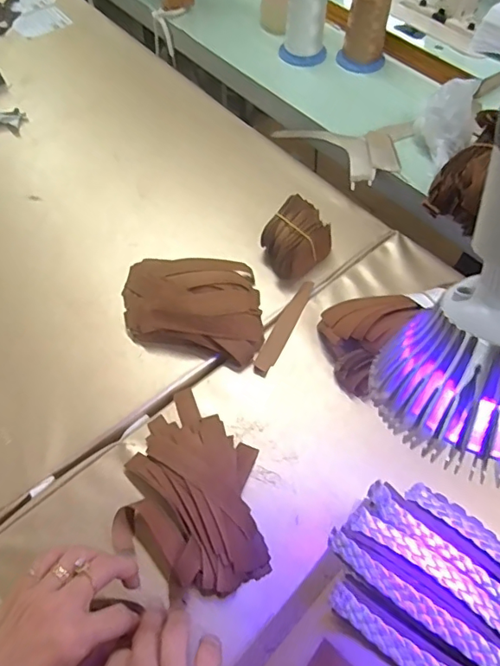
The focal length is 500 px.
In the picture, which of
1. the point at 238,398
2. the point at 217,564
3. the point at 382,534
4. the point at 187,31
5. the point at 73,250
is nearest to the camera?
the point at 382,534

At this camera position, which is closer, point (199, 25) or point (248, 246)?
point (248, 246)

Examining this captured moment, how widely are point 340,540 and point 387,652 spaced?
6.3 centimetres

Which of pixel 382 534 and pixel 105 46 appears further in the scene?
pixel 105 46

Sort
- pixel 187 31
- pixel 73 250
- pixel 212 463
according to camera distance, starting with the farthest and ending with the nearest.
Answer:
1. pixel 187 31
2. pixel 73 250
3. pixel 212 463

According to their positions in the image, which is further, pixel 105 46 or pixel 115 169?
pixel 105 46

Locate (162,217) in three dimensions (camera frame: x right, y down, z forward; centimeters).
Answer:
(-10.5, -13.8, 59.2)

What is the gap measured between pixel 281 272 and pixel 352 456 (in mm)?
204

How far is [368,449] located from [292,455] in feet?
0.225

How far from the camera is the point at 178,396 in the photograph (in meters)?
0.469

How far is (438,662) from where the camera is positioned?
0.822 feet

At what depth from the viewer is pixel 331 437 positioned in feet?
1.470

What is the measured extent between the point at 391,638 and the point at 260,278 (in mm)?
368

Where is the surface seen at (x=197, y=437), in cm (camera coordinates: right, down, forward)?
(-4.5, 9.1, 43.2)

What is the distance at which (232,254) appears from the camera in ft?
1.867

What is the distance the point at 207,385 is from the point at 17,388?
0.182 m

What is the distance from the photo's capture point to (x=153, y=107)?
692mm

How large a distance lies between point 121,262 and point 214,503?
11.54 inches

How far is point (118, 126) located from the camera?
68.0 centimetres

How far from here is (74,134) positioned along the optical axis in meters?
0.669

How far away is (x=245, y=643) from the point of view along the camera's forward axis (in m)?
0.358

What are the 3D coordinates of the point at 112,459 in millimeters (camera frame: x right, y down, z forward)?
(-120, 111, 434)

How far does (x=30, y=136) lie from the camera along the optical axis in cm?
66.8
